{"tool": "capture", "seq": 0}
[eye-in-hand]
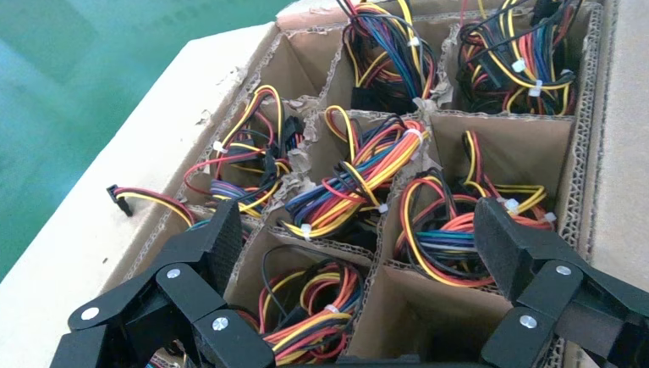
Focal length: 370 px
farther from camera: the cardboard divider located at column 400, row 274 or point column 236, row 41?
Point column 236, row 41

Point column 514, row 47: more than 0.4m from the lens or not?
No

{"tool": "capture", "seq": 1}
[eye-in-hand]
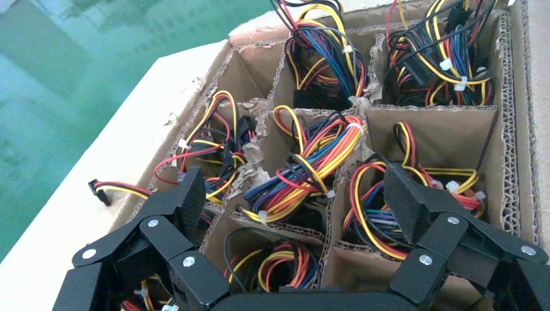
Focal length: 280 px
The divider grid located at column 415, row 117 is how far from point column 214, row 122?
Roughly 0.175m

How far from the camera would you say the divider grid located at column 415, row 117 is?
Roughly 0.190m

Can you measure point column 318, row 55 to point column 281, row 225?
Roughly 0.170m

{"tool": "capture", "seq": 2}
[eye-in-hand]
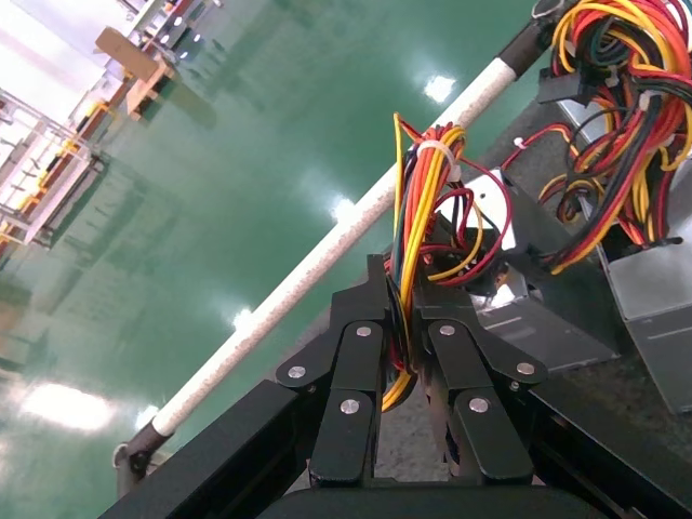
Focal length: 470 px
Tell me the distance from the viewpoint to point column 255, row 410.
Roughly 0.095m

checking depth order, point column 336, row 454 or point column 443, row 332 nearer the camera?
Point column 336, row 454

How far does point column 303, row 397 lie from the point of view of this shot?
Roughly 0.101m

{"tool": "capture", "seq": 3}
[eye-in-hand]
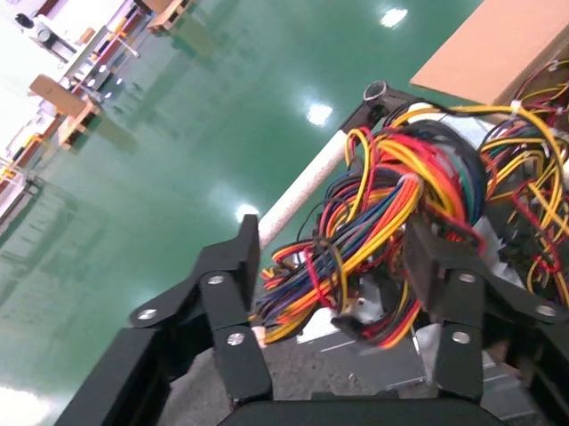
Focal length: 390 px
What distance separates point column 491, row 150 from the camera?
Roughly 0.219m

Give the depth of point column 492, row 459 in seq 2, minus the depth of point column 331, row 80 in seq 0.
-0.202m

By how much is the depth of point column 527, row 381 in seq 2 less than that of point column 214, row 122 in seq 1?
0.172m

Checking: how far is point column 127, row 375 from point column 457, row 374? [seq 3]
Roughly 0.072m

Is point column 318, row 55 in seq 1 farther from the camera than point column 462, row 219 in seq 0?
Yes

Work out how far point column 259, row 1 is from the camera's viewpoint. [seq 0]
Roughly 2.368m

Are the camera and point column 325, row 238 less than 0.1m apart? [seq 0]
No

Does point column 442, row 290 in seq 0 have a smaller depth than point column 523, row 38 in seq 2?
Yes

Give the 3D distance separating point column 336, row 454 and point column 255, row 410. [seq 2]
Roughly 0.021m

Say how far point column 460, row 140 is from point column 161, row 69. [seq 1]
Roughly 0.330m

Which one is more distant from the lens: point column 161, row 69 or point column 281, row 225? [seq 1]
Point column 161, row 69

